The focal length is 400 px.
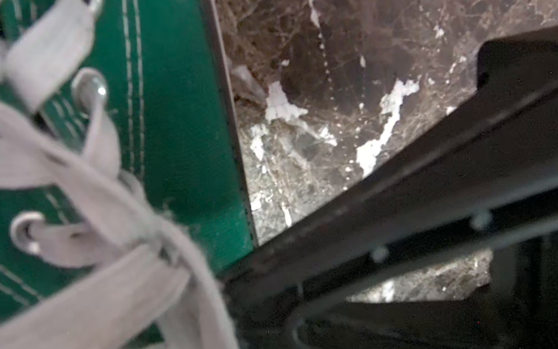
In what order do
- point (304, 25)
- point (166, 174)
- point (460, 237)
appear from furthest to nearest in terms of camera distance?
point (304, 25) > point (166, 174) > point (460, 237)

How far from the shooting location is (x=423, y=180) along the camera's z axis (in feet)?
0.219

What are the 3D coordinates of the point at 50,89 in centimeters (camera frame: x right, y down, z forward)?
(-3.9, -1.3, 6.5)

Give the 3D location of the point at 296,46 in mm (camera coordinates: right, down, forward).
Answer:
(5, -40, 136)

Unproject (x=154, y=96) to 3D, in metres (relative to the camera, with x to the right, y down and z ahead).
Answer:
(-0.029, -0.016, 0.089)

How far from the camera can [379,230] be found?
0.064 m

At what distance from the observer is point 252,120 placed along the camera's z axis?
0.442 ft

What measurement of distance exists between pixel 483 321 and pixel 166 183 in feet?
0.259

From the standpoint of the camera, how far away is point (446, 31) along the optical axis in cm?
17.0

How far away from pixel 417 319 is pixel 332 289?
3.0cm

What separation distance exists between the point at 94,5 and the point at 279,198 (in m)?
0.091

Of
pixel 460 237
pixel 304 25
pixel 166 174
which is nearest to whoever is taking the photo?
pixel 460 237

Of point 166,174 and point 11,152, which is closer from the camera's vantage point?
point 11,152

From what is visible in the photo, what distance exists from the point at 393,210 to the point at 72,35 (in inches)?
2.37

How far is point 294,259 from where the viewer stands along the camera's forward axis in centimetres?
6.8

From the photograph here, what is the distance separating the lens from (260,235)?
149 mm

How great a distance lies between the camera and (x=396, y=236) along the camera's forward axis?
0.208ft

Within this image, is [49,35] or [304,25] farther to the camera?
[304,25]

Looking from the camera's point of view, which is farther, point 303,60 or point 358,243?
point 303,60

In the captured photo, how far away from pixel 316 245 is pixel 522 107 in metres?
0.041

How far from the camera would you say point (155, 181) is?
0.311 feet

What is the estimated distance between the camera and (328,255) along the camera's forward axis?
0.066 meters

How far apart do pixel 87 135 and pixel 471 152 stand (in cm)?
6.6
